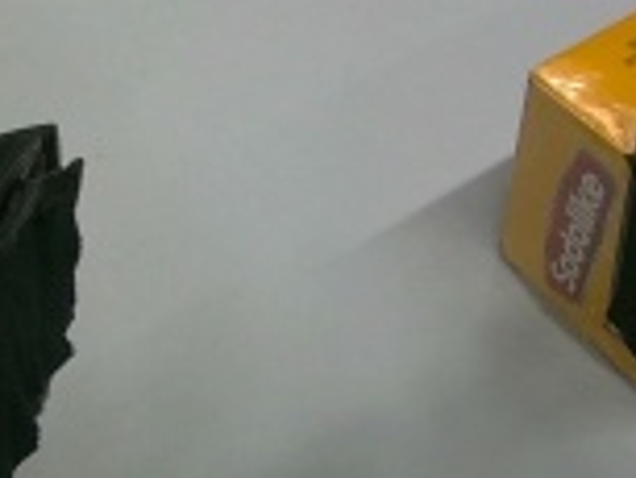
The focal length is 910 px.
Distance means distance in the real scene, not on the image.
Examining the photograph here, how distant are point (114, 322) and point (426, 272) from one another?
0.07m

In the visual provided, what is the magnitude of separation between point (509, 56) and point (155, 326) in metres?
0.12

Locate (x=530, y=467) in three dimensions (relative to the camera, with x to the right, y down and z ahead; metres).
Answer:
(0.040, 0.043, 0.178)

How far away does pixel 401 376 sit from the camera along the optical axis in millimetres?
190

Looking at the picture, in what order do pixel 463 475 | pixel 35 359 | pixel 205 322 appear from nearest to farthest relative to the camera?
pixel 35 359
pixel 463 475
pixel 205 322

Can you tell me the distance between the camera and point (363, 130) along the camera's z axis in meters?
0.23

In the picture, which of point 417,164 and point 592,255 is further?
point 417,164

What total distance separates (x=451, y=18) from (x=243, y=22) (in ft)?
0.20

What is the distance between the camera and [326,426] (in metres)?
0.18

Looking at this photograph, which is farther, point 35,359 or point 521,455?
point 521,455

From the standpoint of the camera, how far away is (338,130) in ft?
0.76

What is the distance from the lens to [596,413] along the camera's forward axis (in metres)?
0.18

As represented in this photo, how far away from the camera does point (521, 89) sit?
0.24 meters

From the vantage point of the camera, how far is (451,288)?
203 millimetres

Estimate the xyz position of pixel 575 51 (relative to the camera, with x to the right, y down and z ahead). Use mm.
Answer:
(50, -37, 176)

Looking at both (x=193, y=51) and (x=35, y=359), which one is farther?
(x=193, y=51)

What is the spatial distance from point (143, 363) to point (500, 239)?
8.3cm

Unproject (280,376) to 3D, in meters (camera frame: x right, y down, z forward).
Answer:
(-0.008, 0.028, 0.190)

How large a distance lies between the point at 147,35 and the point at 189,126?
0.133 feet

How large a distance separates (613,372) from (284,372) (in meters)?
0.07

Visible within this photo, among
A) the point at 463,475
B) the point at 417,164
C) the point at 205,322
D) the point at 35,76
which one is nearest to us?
the point at 463,475

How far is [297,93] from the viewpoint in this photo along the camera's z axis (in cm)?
24.0

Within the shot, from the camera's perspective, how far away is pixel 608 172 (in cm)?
16.7
